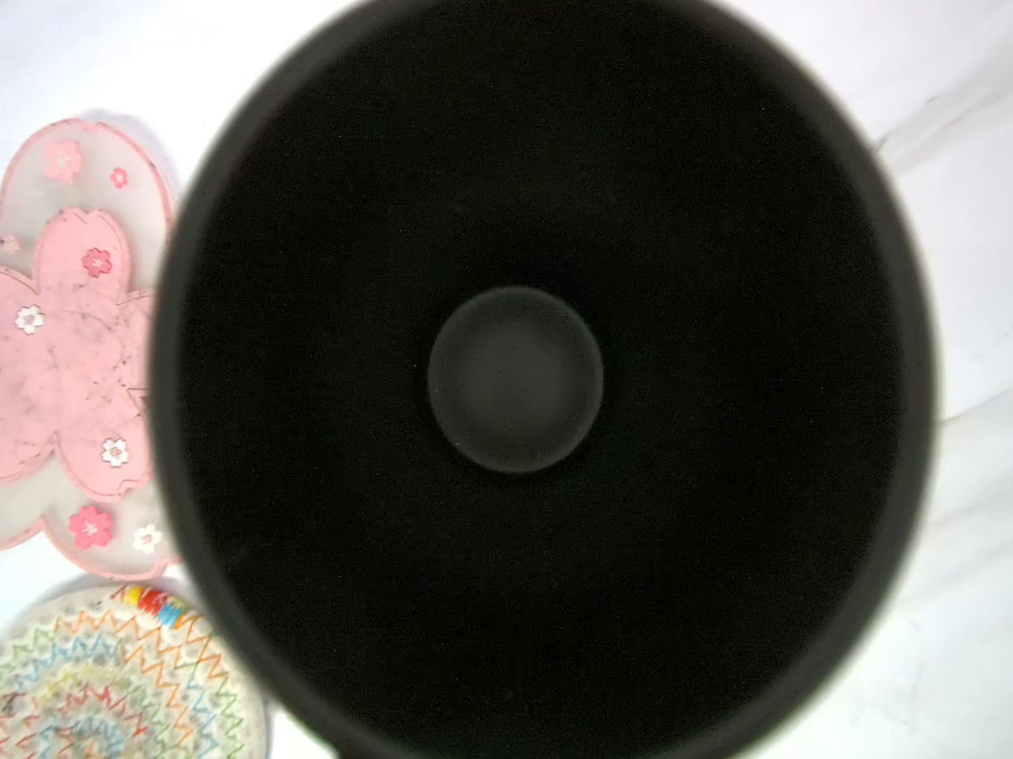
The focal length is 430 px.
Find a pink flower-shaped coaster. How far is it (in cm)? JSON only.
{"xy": [24, 278], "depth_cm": 15.9}
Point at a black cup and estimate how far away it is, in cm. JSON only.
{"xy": [414, 616], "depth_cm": 6.5}
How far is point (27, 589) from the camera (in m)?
0.156
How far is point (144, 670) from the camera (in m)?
0.150
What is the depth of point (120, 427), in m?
0.156
